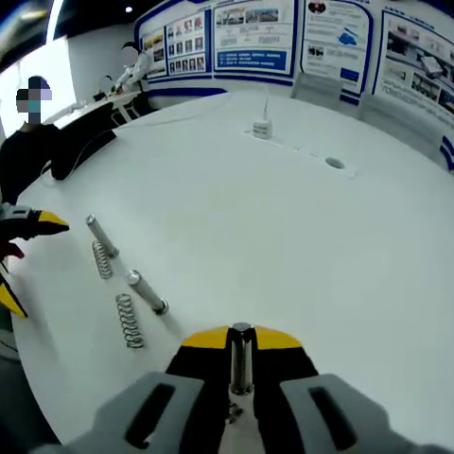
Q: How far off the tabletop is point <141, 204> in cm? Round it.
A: 0 cm
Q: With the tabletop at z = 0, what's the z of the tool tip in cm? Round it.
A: 3 cm
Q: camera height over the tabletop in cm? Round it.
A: 17 cm
